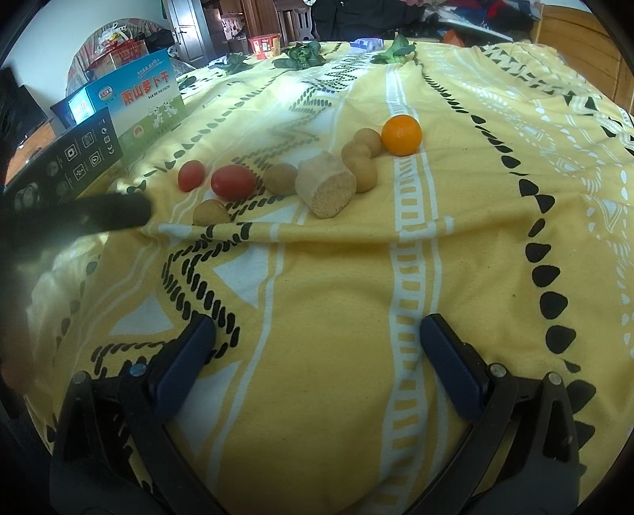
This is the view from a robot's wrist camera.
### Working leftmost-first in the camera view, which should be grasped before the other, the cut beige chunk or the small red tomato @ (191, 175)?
the small red tomato

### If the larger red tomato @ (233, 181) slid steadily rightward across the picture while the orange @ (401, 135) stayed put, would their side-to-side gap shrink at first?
yes

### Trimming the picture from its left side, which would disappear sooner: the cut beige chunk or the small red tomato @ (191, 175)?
the small red tomato

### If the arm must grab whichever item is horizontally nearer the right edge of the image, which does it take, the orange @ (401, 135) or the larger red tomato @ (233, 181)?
the orange

